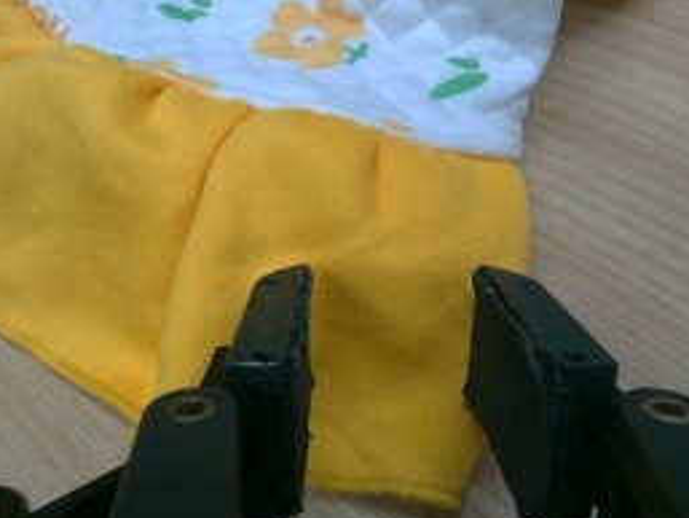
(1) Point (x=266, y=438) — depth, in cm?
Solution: 7.0 cm
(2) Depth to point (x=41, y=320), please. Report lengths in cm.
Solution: 11.0 cm
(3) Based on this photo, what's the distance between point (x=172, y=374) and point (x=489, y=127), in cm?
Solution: 8.5 cm
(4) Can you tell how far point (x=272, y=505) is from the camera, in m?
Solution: 0.072 m
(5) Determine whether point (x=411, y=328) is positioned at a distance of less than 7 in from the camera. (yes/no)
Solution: yes
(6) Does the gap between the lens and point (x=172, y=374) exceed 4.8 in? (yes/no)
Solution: no
